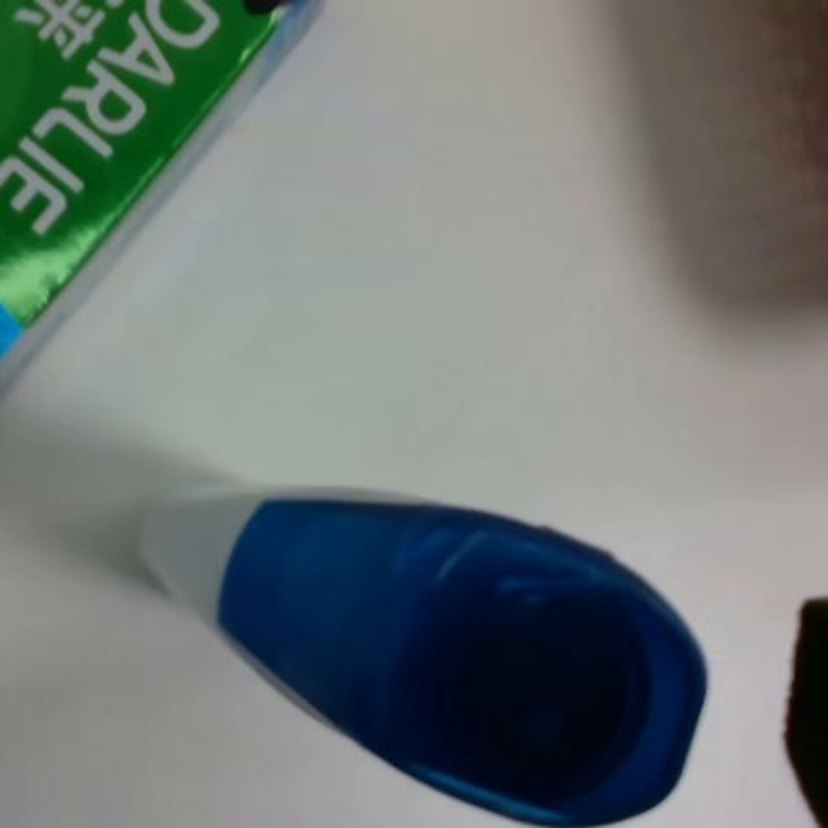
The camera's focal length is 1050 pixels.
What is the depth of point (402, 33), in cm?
29.4
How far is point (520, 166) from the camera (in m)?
0.300
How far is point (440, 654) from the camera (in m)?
0.112
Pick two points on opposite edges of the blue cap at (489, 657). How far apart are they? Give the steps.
Actual size ≈ 6.0 cm
Endpoints: (232, 552), (690, 740)
Size in pixels = sqrt((690 - 232)^2 + (740 - 552)^2) = 495 px
